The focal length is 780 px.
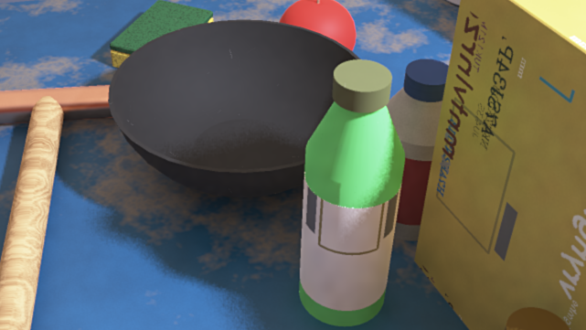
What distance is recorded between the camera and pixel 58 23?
2.498ft

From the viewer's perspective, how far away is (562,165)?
0.367 m

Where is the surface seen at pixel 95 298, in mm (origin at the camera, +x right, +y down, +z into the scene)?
(-126, 85, 499)

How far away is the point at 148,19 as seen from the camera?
28.44 inches

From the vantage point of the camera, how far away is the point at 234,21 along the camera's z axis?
64.5 centimetres

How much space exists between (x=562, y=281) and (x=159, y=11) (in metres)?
0.476

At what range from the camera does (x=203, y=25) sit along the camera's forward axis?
0.639 metres

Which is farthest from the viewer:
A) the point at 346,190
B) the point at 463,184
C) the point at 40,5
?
the point at 40,5

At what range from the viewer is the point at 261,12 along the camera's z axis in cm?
78.8

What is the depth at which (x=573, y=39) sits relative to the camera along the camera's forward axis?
0.341 m

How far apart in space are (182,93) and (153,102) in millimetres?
31

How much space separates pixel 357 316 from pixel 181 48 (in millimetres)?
275

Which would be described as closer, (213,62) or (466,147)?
(466,147)

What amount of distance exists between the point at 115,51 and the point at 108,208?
7.33 inches

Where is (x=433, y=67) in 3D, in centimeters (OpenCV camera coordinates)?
(8.9, -6.2, 49.4)

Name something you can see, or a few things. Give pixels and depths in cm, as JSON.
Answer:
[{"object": "bowl", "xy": [228, 103], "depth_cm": 64.9}, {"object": "bottle", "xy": [351, 198], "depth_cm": 42.0}, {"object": "hammer", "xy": [28, 207], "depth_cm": 52.5}]

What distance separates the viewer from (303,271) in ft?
1.586

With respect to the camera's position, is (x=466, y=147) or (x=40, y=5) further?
(x=40, y=5)
